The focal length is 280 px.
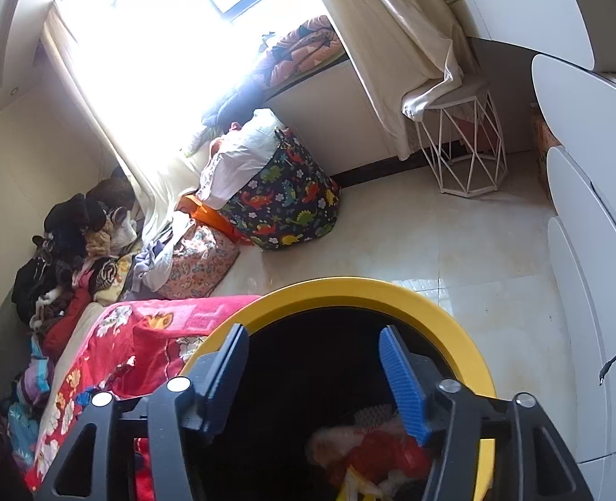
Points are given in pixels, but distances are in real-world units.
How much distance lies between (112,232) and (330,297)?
183.5 centimetres

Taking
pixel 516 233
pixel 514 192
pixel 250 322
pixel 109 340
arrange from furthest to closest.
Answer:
pixel 514 192, pixel 516 233, pixel 109 340, pixel 250 322

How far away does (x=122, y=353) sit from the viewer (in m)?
0.414

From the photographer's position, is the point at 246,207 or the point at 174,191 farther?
the point at 174,191

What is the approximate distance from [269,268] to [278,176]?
0.478 m

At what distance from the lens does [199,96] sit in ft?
5.093

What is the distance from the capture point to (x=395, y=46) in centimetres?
80.0

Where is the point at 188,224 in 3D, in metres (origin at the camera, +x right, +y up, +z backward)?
(-0.700, 0.156, -1.511)

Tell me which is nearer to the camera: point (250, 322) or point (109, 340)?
point (250, 322)

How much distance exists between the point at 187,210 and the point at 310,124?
0.891 m

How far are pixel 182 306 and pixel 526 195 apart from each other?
1153 mm

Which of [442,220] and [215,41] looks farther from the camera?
[215,41]

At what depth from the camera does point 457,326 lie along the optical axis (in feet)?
0.549

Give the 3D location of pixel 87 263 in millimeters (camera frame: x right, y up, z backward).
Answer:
(-1456, -69, -1388)

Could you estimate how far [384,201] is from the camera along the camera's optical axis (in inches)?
49.33

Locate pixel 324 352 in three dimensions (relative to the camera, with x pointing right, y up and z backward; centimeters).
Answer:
(1.7, -10.4, -26.8)

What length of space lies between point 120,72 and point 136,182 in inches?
36.22

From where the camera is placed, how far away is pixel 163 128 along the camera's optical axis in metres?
1.601

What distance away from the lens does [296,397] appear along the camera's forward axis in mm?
280

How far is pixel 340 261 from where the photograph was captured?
113.3 centimetres

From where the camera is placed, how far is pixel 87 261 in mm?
1390

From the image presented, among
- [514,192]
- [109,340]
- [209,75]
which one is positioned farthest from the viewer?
[209,75]

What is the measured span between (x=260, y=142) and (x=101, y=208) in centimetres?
126.8
